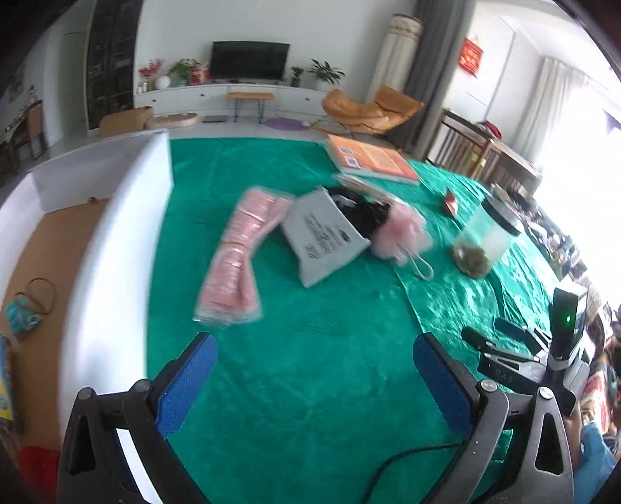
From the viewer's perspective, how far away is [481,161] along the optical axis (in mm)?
1629

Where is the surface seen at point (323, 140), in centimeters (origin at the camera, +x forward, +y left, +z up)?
(201.8, -8.2, 118.6)

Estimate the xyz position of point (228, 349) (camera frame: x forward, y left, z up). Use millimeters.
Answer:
(191, 75, -72)

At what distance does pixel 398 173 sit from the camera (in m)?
0.48

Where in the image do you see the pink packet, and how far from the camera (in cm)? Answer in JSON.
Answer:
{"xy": [241, 255], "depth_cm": 22.9}

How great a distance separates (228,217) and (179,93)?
2728 millimetres

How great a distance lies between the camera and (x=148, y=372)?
0.15 metres

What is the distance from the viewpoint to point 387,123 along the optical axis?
5.629 feet

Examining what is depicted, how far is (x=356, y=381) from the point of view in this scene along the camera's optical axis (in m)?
0.20

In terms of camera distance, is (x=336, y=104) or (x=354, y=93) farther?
(x=354, y=93)

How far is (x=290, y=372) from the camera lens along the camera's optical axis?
0.19m

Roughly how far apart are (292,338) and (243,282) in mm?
68

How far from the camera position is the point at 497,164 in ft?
8.15

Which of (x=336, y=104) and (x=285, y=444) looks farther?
(x=336, y=104)

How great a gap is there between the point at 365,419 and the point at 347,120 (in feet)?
6.70

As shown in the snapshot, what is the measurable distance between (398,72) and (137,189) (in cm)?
295.9

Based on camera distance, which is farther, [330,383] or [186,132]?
[186,132]

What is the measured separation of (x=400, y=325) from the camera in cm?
24.3
